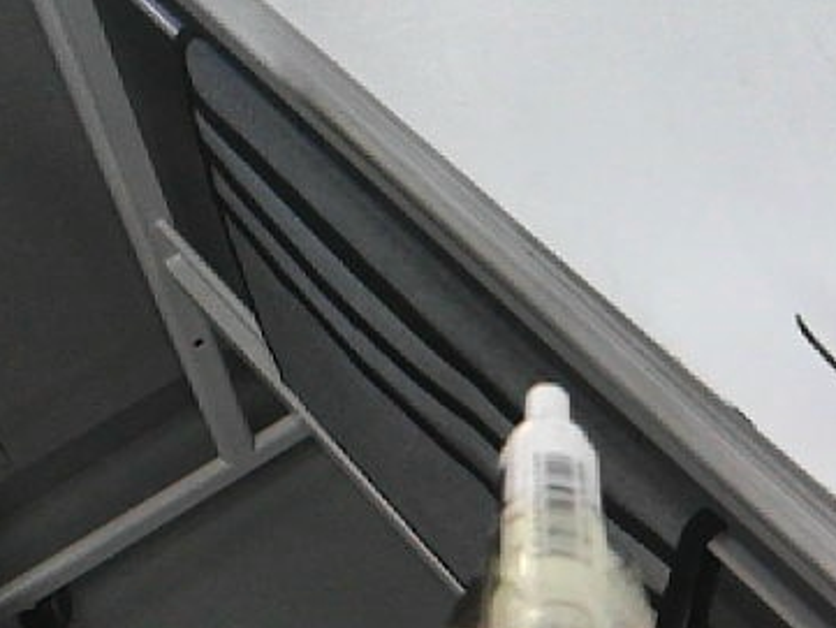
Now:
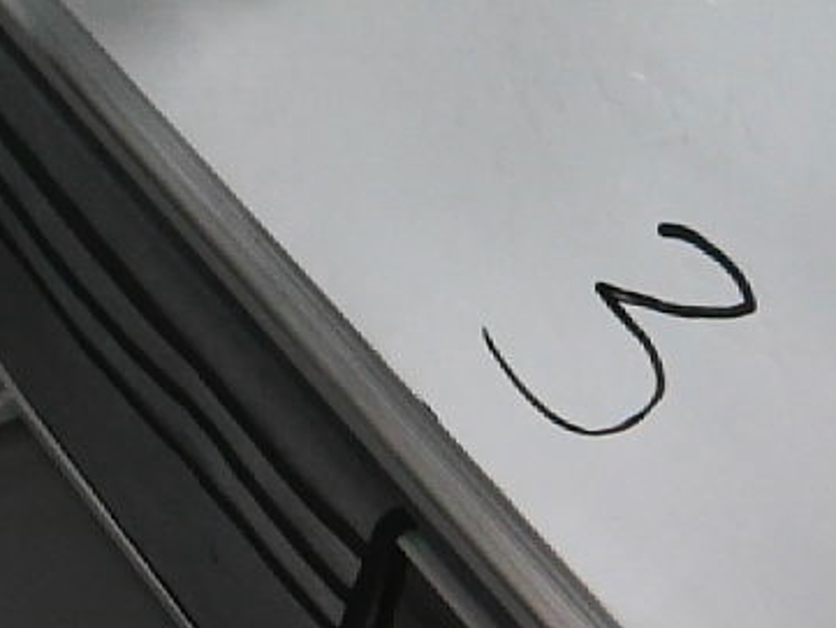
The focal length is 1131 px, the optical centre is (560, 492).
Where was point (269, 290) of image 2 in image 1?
[550, 305]
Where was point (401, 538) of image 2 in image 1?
[712, 542]
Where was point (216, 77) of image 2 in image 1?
[467, 85]
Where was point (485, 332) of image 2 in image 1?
[799, 320]
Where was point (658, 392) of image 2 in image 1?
out of view
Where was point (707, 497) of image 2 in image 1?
out of view
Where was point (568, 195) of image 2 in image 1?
out of view
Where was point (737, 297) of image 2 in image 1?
out of view
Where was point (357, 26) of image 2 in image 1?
out of view
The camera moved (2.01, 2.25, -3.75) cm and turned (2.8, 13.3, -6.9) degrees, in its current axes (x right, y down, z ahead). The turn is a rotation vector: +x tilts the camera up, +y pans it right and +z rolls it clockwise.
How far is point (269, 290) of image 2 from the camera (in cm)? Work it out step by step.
Match in image 1: (550, 305)
Lens distortion: small
With the camera's turn undone = (550, 305) rotated by (-2.8, -13.3, 6.9) degrees = (304, 341)
Disparity in y = 341 − 290 = 51 px
Pixels from centre = 341 − 492 = -151 px
Depth = (focal length × move down − pixels from centre × move ahead) ÷ disparity = (1131 × 2.25 − (-151) × (-3.75)) ÷ 51 = (2544.75 − 566.25) ÷ 51 = 1978.5 ÷ 51 = 38.8 cm
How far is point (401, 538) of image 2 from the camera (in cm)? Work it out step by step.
Match in image 1: (712, 542)
Lens distortion: small
With the camera's turn undone = (712, 542) rotated by (-2.8, -13.3, 6.9) degrees = (438, 599)
Disparity in y = 599 − 538 = 61 px
Pixels from centre = 599 − 492 = 107 px
Depth = (focal length × move down − pixels from centre × move ahead) ÷ disparity = (1131 × 2.25 − 107 × (-3.75)) ÷ 61 = (2544.75 − (-401.25)) ÷ 61 = 2946 ÷ 61 = 48.3 cm
